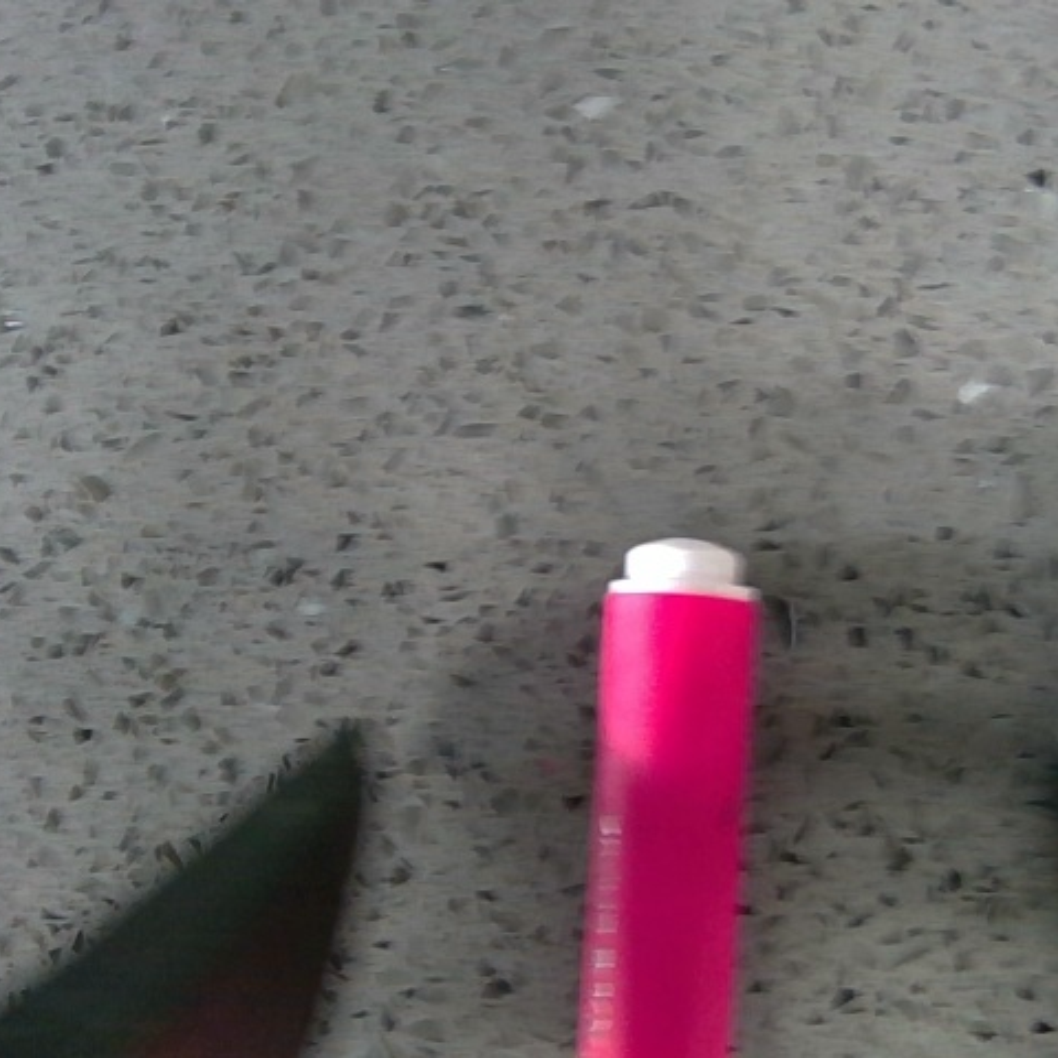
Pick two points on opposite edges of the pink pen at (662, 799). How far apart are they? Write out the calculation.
True size ≈ 1.4 cm
Edges: (595, 795), (741, 805)
Size in pixels = √((741 − 595)² + (805 − 795)²) = 146 px
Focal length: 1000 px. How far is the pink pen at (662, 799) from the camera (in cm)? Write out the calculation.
Depth = focal length × true size ÷ size in pixels = 1000 × 1.4 ÷ 146 = 9.6 cm
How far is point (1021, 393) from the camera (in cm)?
10.9
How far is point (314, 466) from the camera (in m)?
0.116
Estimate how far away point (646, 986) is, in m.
0.092
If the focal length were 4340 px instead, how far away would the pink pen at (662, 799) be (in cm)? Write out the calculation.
Depth = focal length × true size ÷ size in pixels = 4340 × 1.4 ÷ 146 = 41.6 cm
